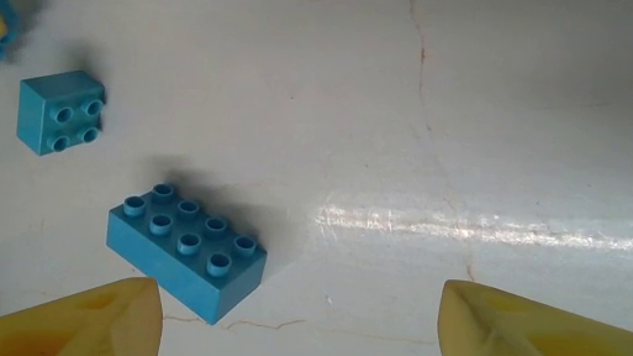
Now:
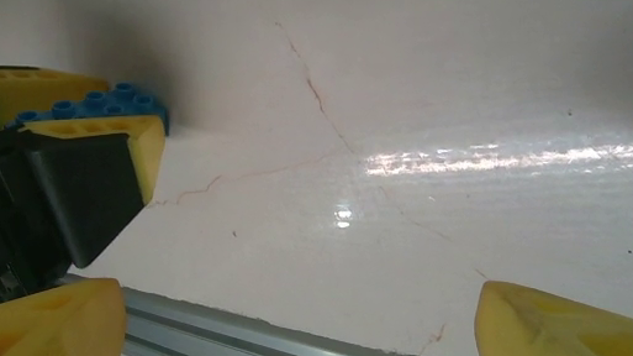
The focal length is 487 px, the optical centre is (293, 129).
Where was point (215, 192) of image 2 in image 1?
[289, 334]
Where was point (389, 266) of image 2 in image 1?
out of view
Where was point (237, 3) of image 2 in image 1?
[394, 162]
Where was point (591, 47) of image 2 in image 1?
out of view
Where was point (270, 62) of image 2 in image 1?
[421, 233]
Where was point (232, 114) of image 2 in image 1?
[344, 267]
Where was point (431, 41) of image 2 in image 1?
out of view
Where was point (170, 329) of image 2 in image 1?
out of view
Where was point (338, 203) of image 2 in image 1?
out of view
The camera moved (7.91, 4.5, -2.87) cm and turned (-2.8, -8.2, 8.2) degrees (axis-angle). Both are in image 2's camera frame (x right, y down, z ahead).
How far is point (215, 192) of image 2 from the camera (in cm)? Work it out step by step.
Same point in image 1: (289, 334)
Lens distortion: small
Corrected for the turn = (289, 334) rotated by (2.8, 8.2, -8.2) degrees = (386, 303)
Shift in x = 386 - 215 = 171 px
Pixels from centre = 386 - 293 = 93 px
Depth = (focal length * move right - pixels from centre * move ahead) / shift = (487 * 7.91 - 93 * (-2.87)) / 171 = (3852.17 - (-266.91)) / 171 = 4119.08 / 171 = 24.1 cm
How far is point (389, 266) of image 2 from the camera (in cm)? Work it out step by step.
Same point in image 1: out of view, so can't triangulate
Depth: about 18.9 cm
